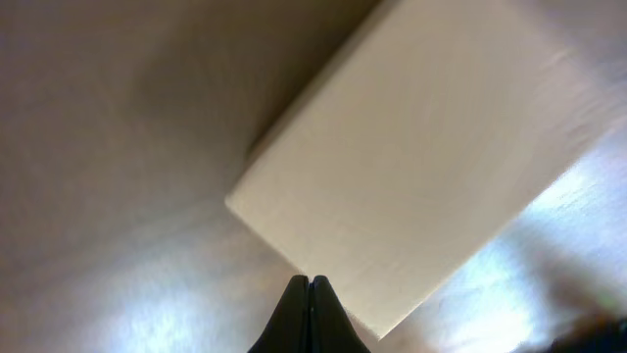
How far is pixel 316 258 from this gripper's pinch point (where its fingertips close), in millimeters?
102

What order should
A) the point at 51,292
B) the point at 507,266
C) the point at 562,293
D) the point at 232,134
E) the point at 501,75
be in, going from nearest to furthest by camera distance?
the point at 501,75 < the point at 232,134 < the point at 51,292 < the point at 507,266 < the point at 562,293

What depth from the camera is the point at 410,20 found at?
16.5 cm

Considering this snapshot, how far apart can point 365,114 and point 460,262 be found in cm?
10.9

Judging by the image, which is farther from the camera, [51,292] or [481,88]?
[51,292]

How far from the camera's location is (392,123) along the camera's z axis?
0.183 m

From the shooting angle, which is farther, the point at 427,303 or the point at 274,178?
the point at 427,303

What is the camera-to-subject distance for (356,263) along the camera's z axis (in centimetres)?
19.7

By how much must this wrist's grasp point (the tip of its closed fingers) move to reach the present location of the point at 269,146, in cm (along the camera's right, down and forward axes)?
(-2.5, -5.1, 8.7)

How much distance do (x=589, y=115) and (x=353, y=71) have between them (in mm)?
152

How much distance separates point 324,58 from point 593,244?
1.220ft

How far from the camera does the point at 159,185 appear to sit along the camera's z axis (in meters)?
0.284

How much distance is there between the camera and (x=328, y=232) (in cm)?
19.4

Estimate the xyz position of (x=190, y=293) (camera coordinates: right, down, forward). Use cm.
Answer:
(-12.7, 11.9, 32.4)

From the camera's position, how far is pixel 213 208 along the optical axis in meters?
0.296

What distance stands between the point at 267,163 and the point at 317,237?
0.055 m

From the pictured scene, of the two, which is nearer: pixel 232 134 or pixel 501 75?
pixel 501 75

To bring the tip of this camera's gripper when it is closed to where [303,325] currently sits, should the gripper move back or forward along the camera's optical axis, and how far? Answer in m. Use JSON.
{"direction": "back", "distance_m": 0.027}

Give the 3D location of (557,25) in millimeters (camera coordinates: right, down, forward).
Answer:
(213, -133, 276)

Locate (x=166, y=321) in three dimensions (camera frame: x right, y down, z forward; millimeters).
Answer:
(-157, 151, 332)

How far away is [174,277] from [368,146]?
245mm

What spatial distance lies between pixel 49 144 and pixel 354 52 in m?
0.262

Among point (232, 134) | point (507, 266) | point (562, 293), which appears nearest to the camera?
point (232, 134)

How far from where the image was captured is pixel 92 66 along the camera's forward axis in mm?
246

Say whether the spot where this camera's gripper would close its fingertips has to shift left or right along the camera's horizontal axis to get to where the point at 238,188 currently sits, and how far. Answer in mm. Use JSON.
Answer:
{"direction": "left", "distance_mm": 43}

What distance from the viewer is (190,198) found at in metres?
0.291

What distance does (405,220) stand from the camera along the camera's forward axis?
194mm
